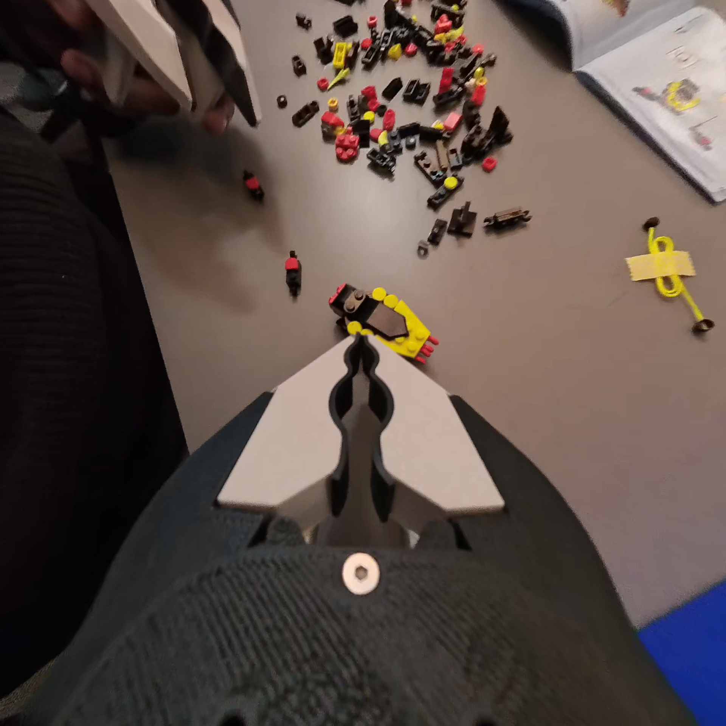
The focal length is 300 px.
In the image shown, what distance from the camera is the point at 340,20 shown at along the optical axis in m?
0.249

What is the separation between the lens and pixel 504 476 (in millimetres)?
70

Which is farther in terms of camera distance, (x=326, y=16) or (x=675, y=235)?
(x=326, y=16)

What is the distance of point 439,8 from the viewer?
238mm

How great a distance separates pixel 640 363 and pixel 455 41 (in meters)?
0.270

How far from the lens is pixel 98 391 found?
168 millimetres

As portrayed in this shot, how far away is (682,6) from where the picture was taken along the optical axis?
0.220 meters

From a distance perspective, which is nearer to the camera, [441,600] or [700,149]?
[441,600]

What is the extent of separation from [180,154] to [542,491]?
312mm

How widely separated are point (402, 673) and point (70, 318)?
0.686 feet

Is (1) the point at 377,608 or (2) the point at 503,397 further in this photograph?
(2) the point at 503,397

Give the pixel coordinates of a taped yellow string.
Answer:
[664, 271]

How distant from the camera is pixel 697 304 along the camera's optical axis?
174 mm

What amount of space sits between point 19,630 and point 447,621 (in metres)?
0.237

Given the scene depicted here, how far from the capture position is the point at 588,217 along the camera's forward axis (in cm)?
19.3

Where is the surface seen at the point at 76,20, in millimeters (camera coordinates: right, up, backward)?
(-137, 164, -146)

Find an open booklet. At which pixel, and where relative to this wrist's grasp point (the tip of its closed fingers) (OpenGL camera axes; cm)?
(648, 98), offset (19.2, 16.4, -5.3)

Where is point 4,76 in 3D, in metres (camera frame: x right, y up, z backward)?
(-1.540, 1.231, -1.309)

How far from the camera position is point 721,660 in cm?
11.1
